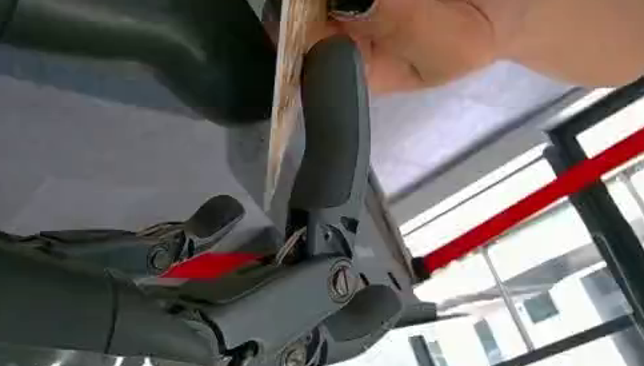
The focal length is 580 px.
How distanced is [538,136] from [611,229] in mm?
657

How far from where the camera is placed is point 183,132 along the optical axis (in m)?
2.26

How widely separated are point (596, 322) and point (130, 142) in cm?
276.3

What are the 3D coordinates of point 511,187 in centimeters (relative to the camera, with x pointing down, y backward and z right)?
(2.5, -381.6, 122.9)

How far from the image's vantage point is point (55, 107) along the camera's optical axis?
1.86 m

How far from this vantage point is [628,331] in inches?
129.37

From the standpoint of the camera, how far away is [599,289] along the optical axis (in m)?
3.40

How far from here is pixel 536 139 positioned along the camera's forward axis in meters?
3.48

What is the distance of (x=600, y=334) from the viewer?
3.35m

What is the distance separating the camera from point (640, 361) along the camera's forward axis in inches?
126.33

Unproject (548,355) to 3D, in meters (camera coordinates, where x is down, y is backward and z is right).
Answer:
(1.014, -3.502, 1.333)

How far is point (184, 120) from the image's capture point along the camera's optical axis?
2180mm
